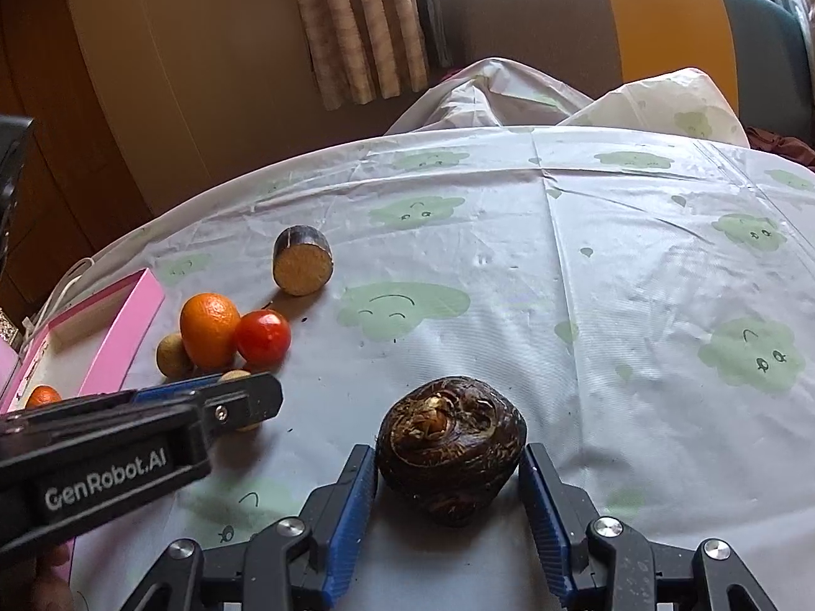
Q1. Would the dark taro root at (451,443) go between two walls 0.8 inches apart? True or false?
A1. false

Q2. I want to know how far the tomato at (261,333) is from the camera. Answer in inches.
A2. Maybe 6.6 inches.

